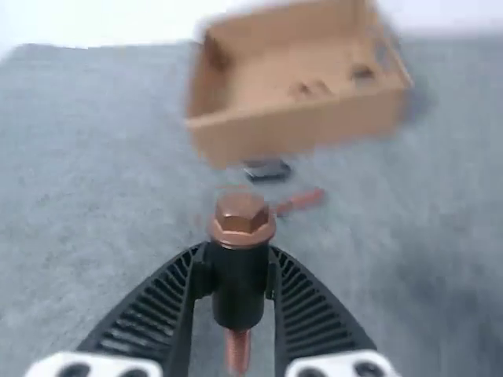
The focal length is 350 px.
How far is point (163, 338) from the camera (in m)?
0.08
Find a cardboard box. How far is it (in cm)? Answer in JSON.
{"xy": [297, 78], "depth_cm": 42.1}
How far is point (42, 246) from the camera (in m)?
0.36
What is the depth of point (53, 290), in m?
0.33
